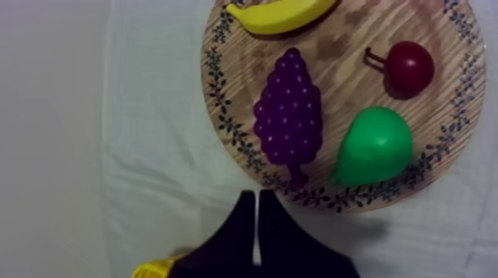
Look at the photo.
What is the true length of the grapes, not its size in pixels in inches?
4.7
Determine the physical width of the grapes. (Unit: inches)
2.5
